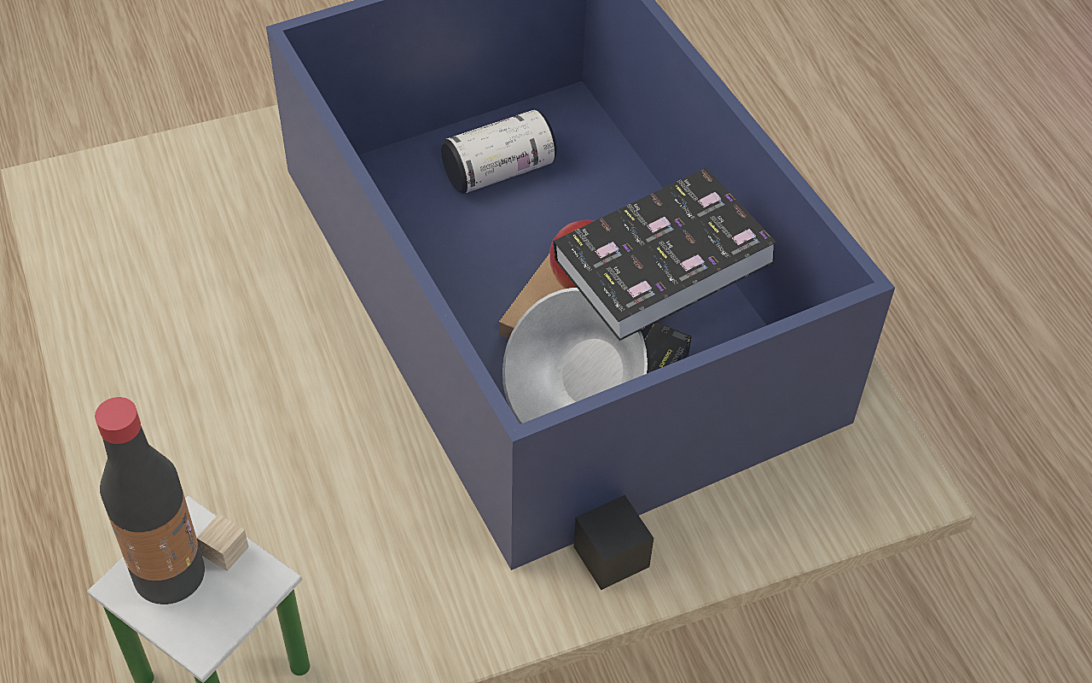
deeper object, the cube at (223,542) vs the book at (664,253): The book
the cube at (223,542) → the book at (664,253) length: 1.7 feet
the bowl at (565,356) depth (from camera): 5.3 feet
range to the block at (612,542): 4.8 feet
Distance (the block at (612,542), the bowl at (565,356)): 0.7 feet
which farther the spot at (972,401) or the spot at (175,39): The spot at (175,39)
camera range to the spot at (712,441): 5.0 feet
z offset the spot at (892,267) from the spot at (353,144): 2.5 feet
